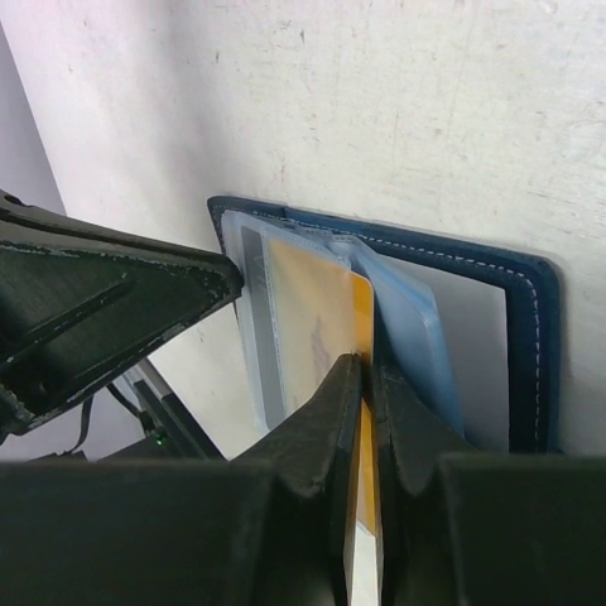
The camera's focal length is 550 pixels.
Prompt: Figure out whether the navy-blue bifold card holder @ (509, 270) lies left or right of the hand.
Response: right

